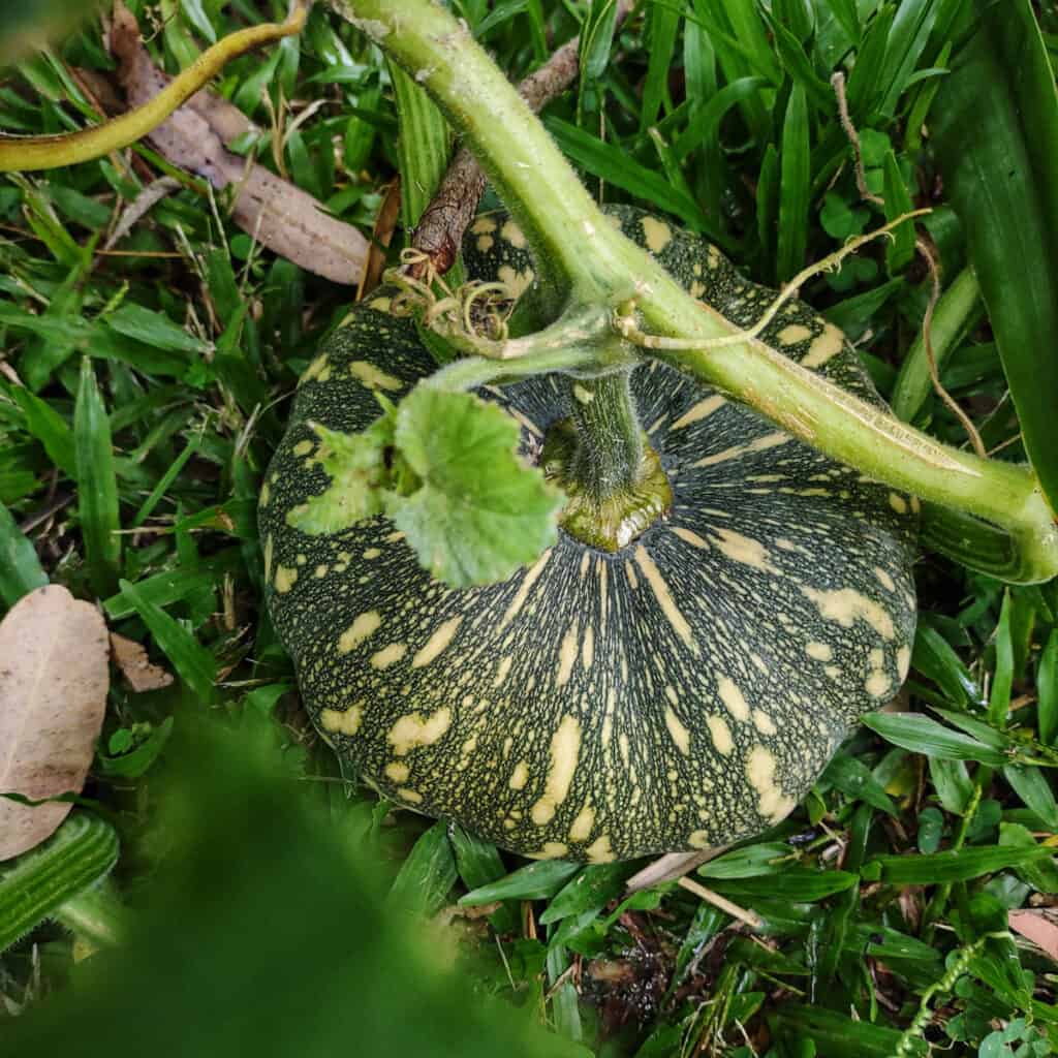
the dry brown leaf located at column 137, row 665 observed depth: 25.7 inches
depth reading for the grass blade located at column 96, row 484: 25.5 inches
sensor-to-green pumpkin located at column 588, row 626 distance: 21.8 inches
